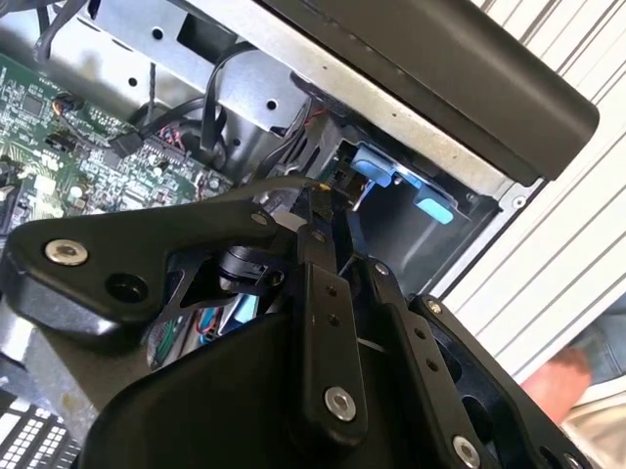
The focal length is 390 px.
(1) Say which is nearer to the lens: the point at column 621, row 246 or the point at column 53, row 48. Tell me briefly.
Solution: Closer: the point at column 53, row 48
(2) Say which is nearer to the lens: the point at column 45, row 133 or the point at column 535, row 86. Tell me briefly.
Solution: Closer: the point at column 535, row 86
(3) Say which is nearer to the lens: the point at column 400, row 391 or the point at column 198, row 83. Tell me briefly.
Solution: Closer: the point at column 400, row 391
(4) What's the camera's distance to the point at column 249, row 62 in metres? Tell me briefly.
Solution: I'd estimate 0.188 meters.
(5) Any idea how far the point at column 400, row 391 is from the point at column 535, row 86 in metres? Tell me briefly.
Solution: Straight line: 0.114 meters.
